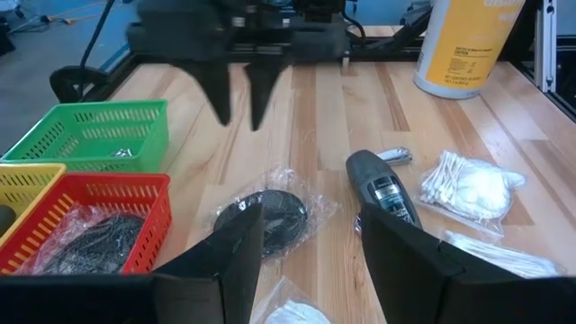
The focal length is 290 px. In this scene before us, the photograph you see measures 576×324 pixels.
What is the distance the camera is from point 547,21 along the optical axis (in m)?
0.467

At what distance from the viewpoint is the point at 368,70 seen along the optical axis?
1.762 ft

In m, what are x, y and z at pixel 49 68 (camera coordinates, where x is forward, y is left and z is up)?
(2.535, 2.110, 0.846)

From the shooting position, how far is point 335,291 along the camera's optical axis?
253mm

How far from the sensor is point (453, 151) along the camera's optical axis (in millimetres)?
374

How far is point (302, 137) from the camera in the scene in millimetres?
407

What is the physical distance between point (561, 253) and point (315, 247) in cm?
22.9

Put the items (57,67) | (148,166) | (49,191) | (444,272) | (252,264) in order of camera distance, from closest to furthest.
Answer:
(444,272), (252,264), (49,191), (148,166), (57,67)

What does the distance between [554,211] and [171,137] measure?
0.472 meters

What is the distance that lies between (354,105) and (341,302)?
303 millimetres

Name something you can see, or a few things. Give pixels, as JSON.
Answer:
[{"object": "clear bag", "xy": [269, 216]}]

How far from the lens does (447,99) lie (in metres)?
0.461

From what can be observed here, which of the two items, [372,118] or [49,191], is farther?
[372,118]

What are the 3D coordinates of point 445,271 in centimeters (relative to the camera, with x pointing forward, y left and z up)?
(6.0, -3.2, -2.2)

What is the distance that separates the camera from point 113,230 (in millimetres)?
272

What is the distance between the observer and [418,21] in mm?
506

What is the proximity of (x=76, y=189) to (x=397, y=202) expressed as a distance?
0.321 m

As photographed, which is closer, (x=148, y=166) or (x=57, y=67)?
(x=148, y=166)
